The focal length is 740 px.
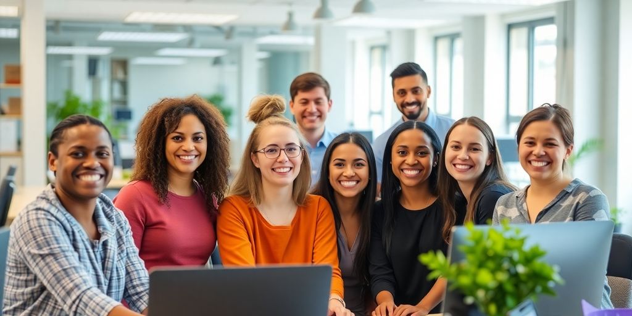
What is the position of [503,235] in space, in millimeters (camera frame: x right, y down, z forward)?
(368, 152, 1461)

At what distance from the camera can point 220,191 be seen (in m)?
2.67

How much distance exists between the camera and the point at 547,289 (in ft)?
4.56

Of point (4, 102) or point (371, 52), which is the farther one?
point (4, 102)

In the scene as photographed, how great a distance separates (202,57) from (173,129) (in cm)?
1671

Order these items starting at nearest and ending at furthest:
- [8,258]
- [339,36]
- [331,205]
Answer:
[8,258] < [331,205] < [339,36]

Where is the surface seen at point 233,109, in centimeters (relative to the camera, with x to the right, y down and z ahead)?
(-206, -121, 1856)

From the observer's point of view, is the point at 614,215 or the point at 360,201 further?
the point at 614,215

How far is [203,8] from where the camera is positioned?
8422 millimetres

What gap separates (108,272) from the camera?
2004 mm

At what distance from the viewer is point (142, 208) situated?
2.50m

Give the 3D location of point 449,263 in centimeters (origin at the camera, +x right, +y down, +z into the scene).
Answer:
(28, 22, 154)

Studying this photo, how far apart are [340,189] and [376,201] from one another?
232 millimetres

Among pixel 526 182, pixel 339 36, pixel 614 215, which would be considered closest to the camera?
pixel 614 215

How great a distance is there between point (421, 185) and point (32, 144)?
5.71 metres

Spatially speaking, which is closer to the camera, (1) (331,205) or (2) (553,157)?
(2) (553,157)

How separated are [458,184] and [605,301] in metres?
0.73

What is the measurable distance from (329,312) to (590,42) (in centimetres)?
551

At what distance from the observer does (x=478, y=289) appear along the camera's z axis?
1368mm

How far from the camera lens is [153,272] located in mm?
1638

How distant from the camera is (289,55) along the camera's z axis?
18.8 m

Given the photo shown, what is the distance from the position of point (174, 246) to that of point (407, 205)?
36.1 inches

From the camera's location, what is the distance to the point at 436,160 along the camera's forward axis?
9.60ft
